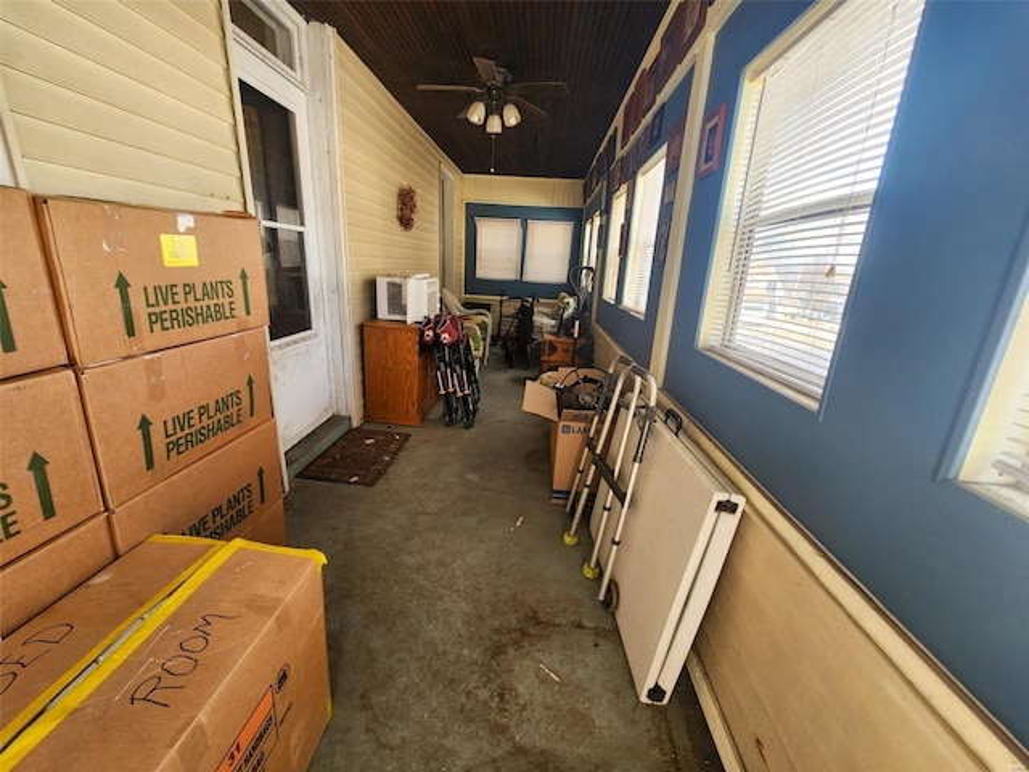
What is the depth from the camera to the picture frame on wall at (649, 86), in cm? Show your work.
Edges: (648, 66), (647, 114)
Real span across the view ≈ 33.5 cm
Apparent span = √((648 - 647)² + (114 - 66)²) = 48 px
Focal length ≈ 400 px
Distance from the camera = focal length × real span / apparent span = 400 × 33.5 / 48 = 279.2 cm
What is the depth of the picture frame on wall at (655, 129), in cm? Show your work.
Edges: (663, 106), (649, 148)
Real span across the view ≈ 29.0 cm
Apparent span = √((663 - 649)² + (148 - 106)²) = 44 px
Distance from the camera = focal length × real span / apparent span = 400 × 29.0 / 44 = 263.6 cm
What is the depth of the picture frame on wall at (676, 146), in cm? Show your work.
Edges: (679, 120), (671, 174)
Real span across the view ≈ 30.5 cm
Apparent span = √((679 - 671)² + (174 - 120)²) = 55 px
Distance from the camera = focal length × real span / apparent span = 400 × 30.5 / 55 = 221.8 cm
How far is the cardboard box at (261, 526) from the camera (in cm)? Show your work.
Edges: (241, 535), (286, 535)
Real span across the view ≈ 20.6 cm
Apparent span = 286 - 241 = 45 px
Distance from the camera = focal length × real span / apparent span = 400 × 20.6 / 45 = 183.1 cm
